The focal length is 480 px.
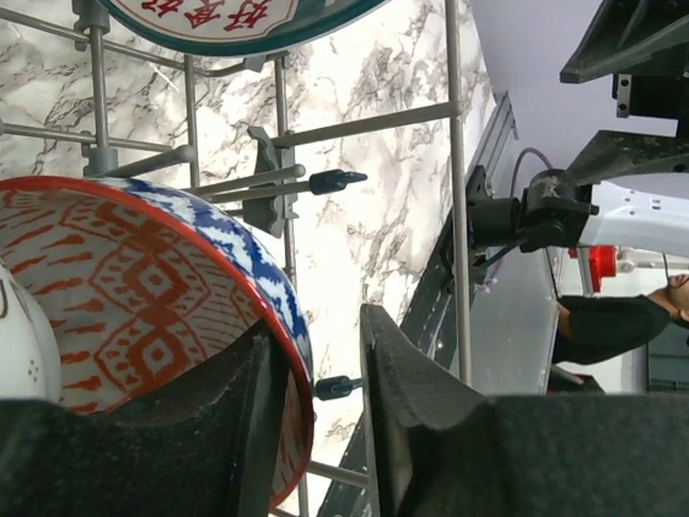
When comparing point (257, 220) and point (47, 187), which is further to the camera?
point (257, 220)

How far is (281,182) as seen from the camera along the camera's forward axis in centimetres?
21.0

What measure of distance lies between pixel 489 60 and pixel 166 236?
752 mm

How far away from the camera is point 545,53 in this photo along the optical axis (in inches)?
28.85

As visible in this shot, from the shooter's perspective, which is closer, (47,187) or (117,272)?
(47,187)

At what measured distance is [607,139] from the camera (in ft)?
1.211

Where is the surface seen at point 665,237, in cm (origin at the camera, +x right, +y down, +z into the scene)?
(34.9, -2.3, 51.6)

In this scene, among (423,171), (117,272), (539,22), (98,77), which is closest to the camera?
(117,272)

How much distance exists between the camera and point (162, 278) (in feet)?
0.502

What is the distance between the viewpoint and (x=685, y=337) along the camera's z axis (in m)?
2.441

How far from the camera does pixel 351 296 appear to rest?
404mm

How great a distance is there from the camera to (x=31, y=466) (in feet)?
0.113

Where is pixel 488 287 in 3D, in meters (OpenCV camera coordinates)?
(0.207, 0.042, 0.691)

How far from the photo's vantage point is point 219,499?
71 mm

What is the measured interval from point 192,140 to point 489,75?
687 mm

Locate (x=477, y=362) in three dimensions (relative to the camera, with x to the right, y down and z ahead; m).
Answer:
(0.180, 0.141, 0.651)

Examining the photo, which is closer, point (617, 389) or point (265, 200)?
point (265, 200)

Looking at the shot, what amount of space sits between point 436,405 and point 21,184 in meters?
0.111

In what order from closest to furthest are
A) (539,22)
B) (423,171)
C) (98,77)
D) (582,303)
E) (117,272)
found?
(117,272)
(98,77)
(423,171)
(539,22)
(582,303)

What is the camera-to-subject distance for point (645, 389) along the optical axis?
2376 millimetres

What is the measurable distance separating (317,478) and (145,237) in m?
0.275

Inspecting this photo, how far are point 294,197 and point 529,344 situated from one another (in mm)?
797

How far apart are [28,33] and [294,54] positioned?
185mm
